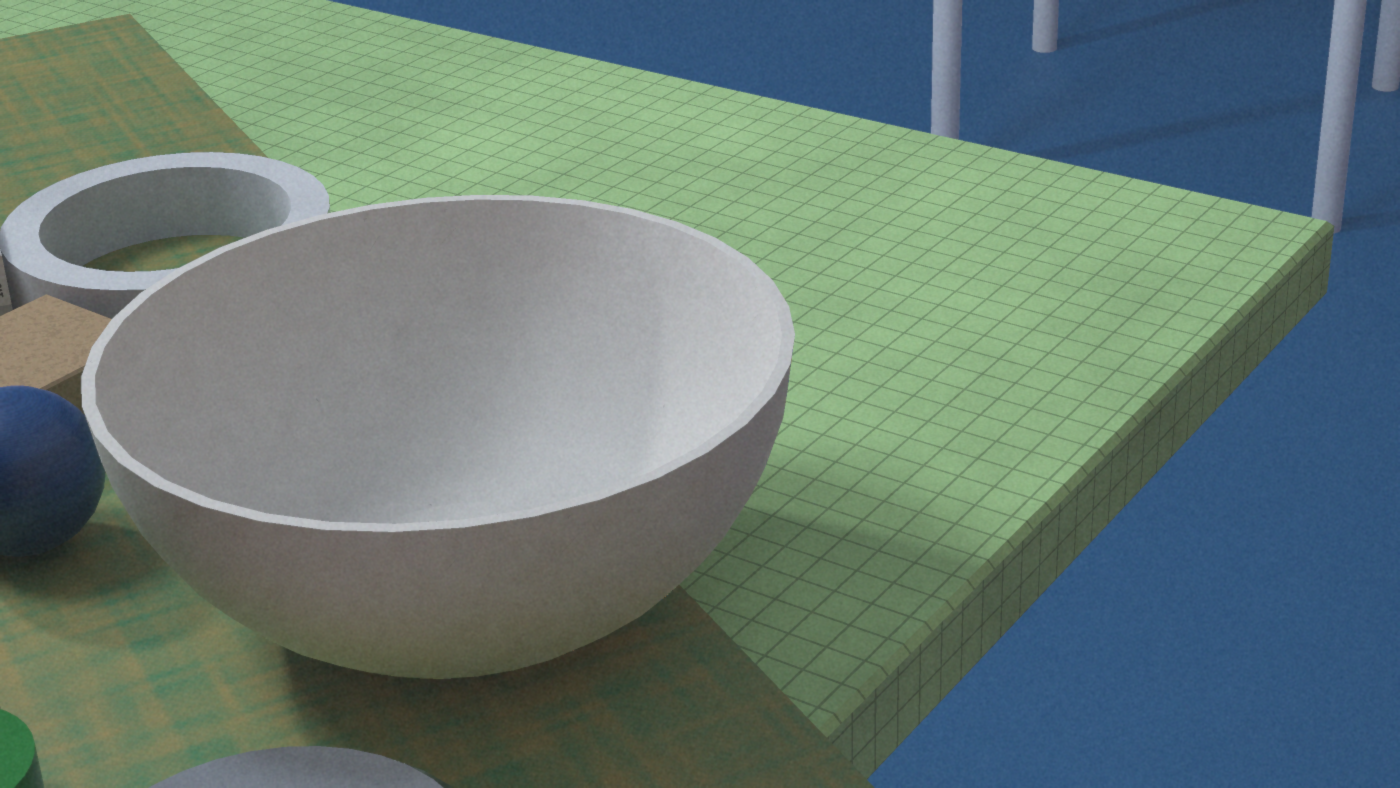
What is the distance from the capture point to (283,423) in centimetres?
58.9

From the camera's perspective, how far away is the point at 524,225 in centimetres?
60.2

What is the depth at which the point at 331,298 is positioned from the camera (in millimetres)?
599

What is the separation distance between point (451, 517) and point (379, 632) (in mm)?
104

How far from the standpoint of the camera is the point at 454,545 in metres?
0.46

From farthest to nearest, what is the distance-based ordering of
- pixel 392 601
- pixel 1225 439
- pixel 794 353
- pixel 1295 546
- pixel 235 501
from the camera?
pixel 1225 439 → pixel 1295 546 → pixel 794 353 → pixel 235 501 → pixel 392 601

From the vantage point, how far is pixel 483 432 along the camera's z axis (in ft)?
1.98

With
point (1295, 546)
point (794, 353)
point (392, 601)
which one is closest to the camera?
point (392, 601)

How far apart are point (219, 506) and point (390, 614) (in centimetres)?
4.1

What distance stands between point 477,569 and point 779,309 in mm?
111

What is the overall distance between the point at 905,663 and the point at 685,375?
9.6cm

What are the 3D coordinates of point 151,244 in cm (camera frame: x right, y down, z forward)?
(-17.7, -4.8, 74.4)

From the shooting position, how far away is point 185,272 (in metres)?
0.57

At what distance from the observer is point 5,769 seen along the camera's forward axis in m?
0.34

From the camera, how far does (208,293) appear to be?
0.58m

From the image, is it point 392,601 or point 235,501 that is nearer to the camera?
point 392,601

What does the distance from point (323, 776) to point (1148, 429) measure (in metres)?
0.28

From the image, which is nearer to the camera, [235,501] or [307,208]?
[235,501]

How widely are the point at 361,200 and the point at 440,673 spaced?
0.992ft

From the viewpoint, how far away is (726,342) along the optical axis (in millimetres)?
572

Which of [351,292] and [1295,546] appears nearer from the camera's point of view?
[351,292]

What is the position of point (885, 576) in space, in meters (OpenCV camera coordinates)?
(0.046, 0.045, 0.567)

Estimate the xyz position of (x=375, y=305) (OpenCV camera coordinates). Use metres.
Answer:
(-0.085, -0.023, 0.604)
